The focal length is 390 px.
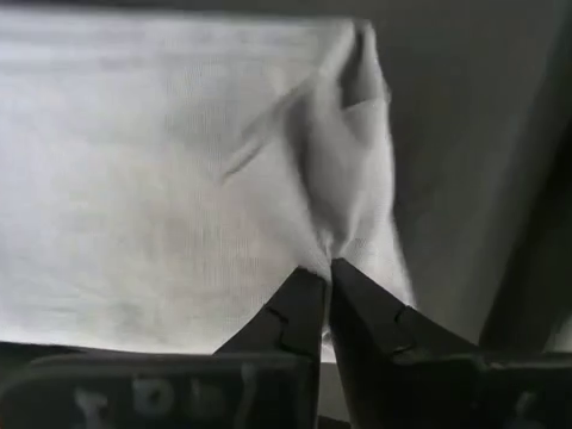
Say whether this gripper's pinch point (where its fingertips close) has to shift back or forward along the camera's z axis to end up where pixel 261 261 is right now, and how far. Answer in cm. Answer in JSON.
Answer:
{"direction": "forward", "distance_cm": 2.7}

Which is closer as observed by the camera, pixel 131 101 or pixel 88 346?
pixel 131 101

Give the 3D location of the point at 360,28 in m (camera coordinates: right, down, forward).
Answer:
(0.023, -0.058, 0.119)

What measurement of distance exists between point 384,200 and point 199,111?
66 mm

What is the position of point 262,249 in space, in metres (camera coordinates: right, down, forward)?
(-0.008, 0.012, 0.135)

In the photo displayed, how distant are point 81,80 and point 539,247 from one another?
0.161 m

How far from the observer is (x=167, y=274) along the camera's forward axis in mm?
141

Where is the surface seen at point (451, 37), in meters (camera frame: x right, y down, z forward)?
(0.052, -0.055, 0.118)

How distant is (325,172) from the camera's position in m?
0.125

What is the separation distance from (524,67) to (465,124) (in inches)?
0.96

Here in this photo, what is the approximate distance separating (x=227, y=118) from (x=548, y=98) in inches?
4.05

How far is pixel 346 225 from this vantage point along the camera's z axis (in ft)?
0.410

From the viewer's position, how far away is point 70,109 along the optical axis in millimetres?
128

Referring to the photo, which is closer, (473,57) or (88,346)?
(473,57)

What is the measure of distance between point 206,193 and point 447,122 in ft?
0.273

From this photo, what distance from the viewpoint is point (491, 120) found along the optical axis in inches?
4.85

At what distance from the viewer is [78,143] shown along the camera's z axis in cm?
13.1

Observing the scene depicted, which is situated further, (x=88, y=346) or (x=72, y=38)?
(x=88, y=346)

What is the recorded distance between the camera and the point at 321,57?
0.389 ft

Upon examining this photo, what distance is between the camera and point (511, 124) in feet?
0.402

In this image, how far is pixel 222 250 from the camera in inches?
5.41

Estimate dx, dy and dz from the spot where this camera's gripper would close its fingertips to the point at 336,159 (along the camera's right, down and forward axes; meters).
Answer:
(0.003, -0.035, 0.014)

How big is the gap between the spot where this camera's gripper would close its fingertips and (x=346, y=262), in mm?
10

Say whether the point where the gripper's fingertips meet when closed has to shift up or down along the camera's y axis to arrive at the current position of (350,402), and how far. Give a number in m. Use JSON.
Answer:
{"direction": "down", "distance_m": 0.023}
